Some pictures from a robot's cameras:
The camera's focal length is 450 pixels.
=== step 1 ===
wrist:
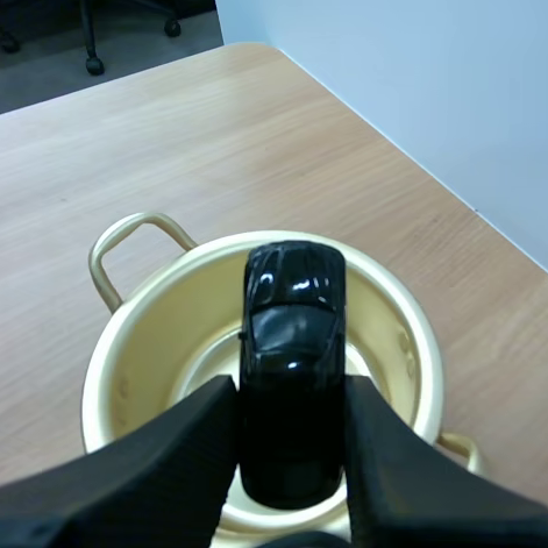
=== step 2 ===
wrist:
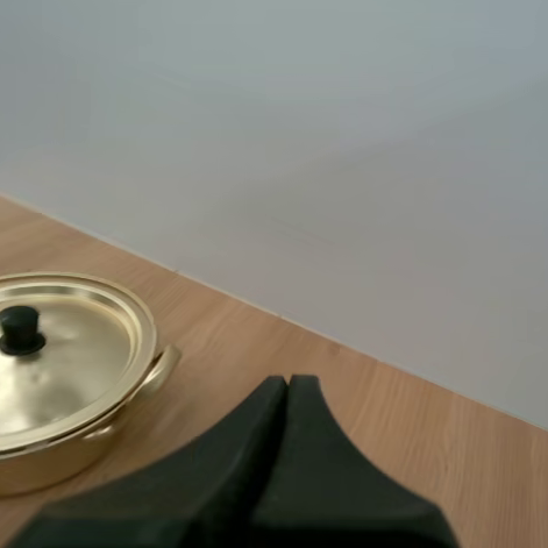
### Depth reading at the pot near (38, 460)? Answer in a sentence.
From where the picture was taken, the pot near (38, 460) is about 0.266 m away.

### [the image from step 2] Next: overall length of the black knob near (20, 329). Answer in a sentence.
Physically, the black knob near (20, 329) is about 0.033 m in length.

